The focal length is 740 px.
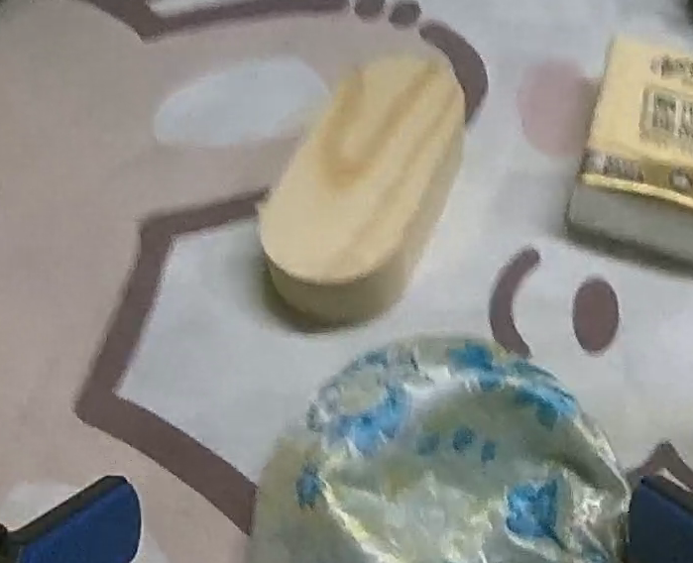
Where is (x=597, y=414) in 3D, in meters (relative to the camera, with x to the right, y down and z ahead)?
(0.067, 0.036, 0.189)

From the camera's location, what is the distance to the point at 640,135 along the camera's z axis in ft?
0.706

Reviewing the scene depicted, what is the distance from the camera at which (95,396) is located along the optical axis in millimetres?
209

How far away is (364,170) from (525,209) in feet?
0.171

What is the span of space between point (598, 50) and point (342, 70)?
9.6 cm

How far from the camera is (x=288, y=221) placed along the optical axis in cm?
21.2

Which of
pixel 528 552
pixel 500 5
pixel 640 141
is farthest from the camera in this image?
pixel 500 5

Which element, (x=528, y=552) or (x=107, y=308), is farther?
(x=107, y=308)

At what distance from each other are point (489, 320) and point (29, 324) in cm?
14.5

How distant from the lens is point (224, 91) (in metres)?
0.264

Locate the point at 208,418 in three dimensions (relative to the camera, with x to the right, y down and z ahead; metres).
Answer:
(-0.039, 0.038, 0.202)

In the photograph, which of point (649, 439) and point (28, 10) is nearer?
point (649, 439)

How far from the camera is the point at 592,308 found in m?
0.206

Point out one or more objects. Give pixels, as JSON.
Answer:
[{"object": "silky floral pouch", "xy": [436, 520]}]

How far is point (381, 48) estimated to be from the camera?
26.6 centimetres

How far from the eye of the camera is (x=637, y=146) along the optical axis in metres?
0.212

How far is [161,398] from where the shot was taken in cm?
20.7

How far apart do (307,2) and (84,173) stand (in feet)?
0.366
